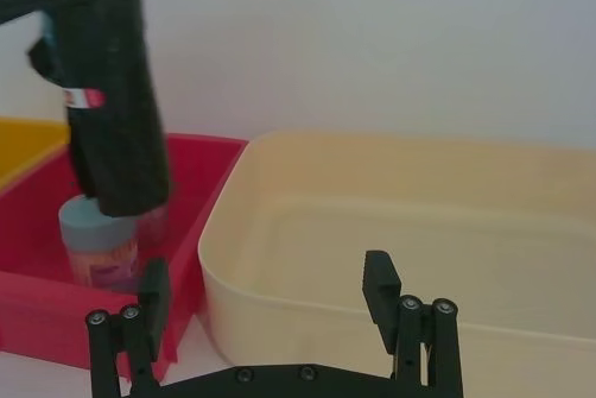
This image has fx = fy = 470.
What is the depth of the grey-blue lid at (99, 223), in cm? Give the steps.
Actual size ≈ 5.1 cm
Opposite edges: (59, 223), (135, 223)
Apparent size = 135 - 59 = 76 px
Distance = focal length × actual size / apparent size = 470 × 5.1 / 76 = 31.5 cm
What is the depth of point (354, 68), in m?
0.487
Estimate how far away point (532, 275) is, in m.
0.386
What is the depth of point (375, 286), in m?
0.162
